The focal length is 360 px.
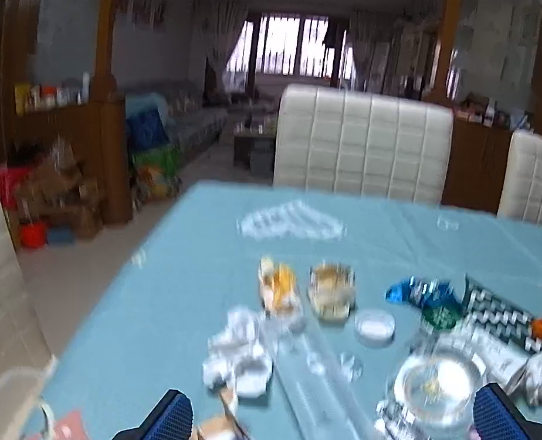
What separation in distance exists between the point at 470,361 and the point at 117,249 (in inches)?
83.27

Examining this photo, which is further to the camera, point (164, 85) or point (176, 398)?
point (164, 85)

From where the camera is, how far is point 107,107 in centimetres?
203.4

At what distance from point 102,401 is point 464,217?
683 millimetres

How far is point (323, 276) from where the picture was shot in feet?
1.280

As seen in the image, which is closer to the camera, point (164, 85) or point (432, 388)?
point (432, 388)

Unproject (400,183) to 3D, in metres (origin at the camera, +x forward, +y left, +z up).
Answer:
(0.793, -0.293, 0.091)

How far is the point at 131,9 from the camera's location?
342.9cm

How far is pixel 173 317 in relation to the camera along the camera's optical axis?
0.350 meters

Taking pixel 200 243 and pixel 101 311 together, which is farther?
pixel 200 243

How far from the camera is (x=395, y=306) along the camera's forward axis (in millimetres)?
377

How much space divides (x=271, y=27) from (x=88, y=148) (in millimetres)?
4293

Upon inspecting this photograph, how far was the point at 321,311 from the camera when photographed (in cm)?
34.9

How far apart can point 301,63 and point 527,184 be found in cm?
531.2

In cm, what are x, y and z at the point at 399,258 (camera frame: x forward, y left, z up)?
(47.8, -17.8, -5.1)

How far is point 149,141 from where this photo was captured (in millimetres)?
2684

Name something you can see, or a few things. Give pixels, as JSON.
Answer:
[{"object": "long clear plastic tray", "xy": [333, 418]}, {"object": "glass ashtray", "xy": [438, 388]}]

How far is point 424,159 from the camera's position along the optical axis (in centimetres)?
76.9
